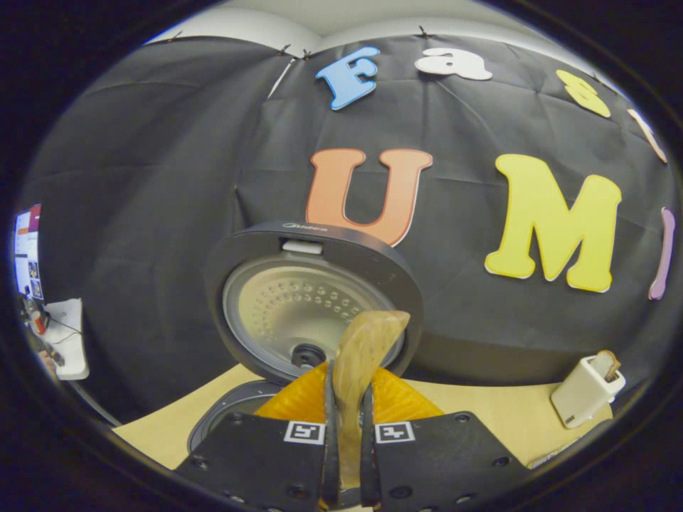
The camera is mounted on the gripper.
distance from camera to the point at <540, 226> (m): 0.362
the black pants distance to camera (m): can't see any black pants
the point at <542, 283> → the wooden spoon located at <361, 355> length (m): 0.496
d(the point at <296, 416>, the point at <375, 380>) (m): 0.050
